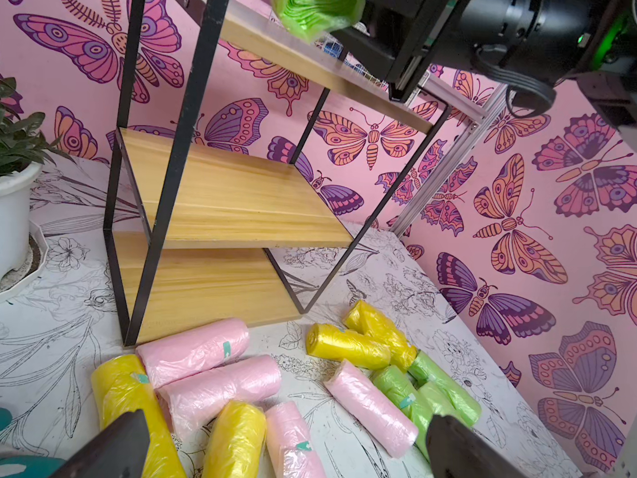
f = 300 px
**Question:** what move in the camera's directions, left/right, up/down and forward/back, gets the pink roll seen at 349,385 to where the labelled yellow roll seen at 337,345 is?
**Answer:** 1.0 cm left, 4.2 cm up, 4.7 cm forward.

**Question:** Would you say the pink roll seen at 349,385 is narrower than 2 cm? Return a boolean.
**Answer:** False

